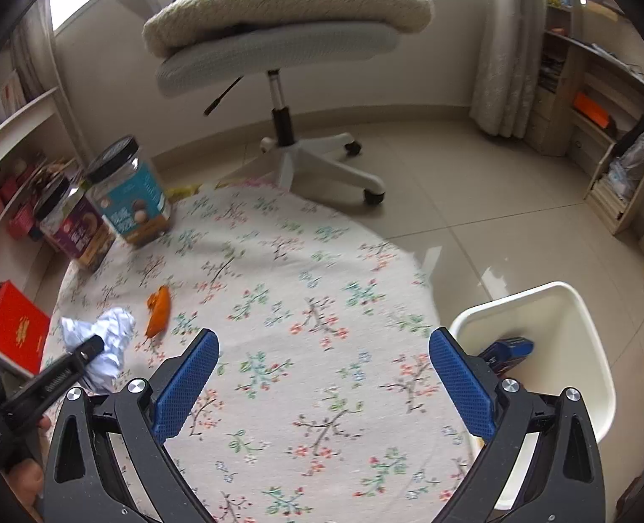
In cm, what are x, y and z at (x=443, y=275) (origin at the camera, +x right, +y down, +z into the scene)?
(29.4, 3.5, 57.9)

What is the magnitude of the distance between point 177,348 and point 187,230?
179 millimetres

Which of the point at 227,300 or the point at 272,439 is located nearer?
the point at 272,439

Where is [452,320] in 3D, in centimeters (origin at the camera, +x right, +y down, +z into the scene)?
(28.5, 13.0, 50.8)

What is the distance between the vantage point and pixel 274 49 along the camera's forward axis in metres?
0.294

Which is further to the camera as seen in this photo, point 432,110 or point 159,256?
point 432,110

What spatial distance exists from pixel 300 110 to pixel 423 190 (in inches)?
27.83

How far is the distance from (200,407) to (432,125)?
4.581ft

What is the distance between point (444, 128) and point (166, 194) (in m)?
1.256

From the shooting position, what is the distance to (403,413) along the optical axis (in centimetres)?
18.7

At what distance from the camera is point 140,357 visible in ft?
0.784

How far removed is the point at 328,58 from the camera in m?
0.349

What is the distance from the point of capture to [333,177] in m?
0.707

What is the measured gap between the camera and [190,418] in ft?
0.645

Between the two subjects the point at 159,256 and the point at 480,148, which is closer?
the point at 159,256

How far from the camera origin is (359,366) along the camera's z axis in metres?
0.220

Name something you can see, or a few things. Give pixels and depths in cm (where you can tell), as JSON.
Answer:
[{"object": "office chair", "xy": [283, 48], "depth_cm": 29.8}, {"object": "white trash bin", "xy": [578, 317]}, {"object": "orange peel scrap", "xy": [159, 307], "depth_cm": 26.0}, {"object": "blue box", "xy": [511, 349], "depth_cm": 29.4}]

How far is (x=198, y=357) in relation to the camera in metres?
0.089
